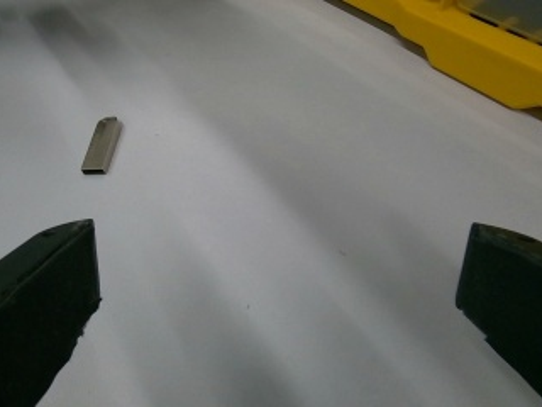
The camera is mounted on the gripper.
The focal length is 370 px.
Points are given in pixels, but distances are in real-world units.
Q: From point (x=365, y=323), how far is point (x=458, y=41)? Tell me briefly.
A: Approximately 148 mm.
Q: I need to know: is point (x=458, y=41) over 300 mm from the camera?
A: no
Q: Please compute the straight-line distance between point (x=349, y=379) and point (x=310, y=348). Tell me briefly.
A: Best guess: 16 mm.
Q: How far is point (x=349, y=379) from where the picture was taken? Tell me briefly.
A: Estimated at 125 mm.
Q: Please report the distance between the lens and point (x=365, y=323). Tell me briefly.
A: Roughly 135 mm from the viewpoint.
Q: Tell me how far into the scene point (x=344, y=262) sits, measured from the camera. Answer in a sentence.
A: That's 149 mm.
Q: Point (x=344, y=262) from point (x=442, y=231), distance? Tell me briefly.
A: Best guess: 42 mm.
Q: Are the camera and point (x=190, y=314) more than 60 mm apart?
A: yes
